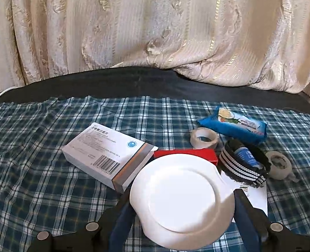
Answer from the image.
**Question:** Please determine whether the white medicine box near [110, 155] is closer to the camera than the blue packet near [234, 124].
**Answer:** Yes.

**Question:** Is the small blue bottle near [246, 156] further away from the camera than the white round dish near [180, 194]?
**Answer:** Yes.

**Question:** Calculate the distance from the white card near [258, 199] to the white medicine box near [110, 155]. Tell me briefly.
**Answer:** It comes to 162 mm.

